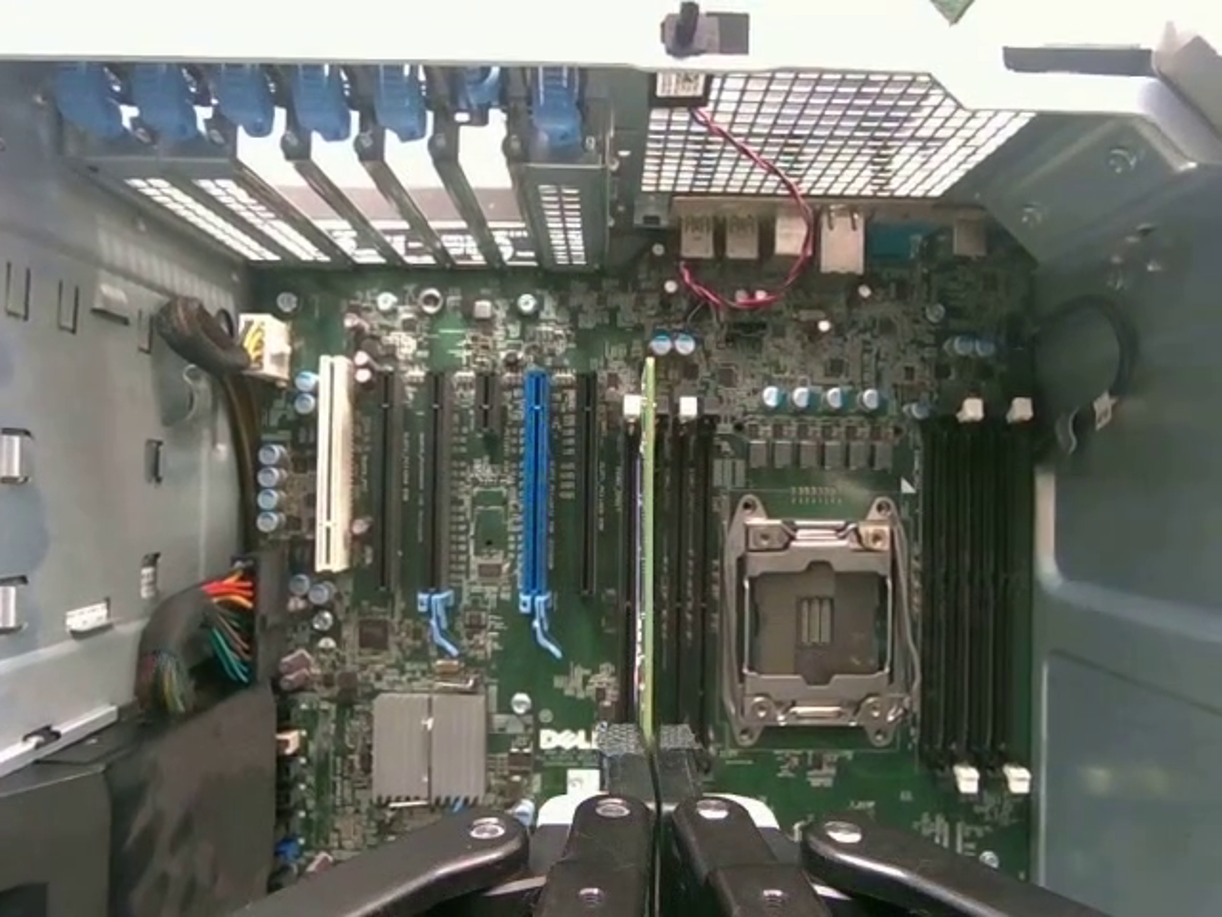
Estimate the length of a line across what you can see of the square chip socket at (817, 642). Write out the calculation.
Physical size ≈ 8.5 cm
Edges: (817, 520), (817, 726)
Apparent size = 726 − 520 = 206 px
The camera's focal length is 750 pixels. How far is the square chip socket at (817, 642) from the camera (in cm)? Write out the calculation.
Distance from the camera = focal length × physical size ÷ apparent size = 750 × 8.5 ÷ 206 = 30.9 cm
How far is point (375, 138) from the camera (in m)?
0.207
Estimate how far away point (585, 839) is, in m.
0.099
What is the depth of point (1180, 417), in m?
0.239
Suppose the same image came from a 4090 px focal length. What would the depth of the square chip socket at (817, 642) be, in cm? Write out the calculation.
Distance from the camera = focal length × physical size ÷ apparent size = 4090 × 8.5 ÷ 206 = 168.8 cm
